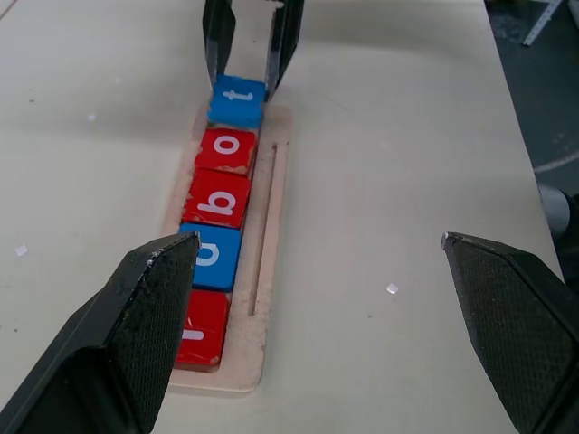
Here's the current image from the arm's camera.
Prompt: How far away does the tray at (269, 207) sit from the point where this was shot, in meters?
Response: 0.187 meters.

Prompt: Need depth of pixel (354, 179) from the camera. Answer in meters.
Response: 0.204 meters.

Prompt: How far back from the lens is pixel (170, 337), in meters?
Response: 0.079 meters.

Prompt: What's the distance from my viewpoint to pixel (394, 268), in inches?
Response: 7.1 inches.

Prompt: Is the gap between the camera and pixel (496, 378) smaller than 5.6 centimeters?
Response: Nope.

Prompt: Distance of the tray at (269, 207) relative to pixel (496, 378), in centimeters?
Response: 13.0 centimeters.

